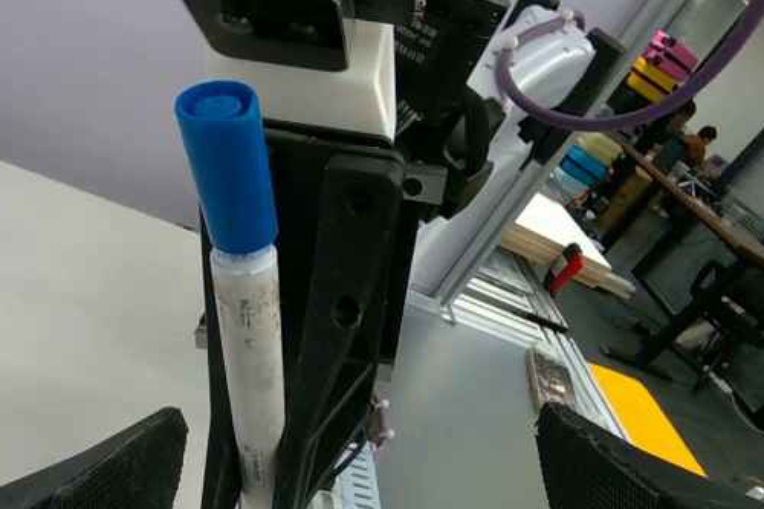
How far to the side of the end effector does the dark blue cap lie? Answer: Left by 0.023 metres.
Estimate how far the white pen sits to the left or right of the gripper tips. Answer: Left by 0.026 metres.
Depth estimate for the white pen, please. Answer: 0.145 metres.
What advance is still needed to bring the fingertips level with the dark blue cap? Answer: 0.014 metres.
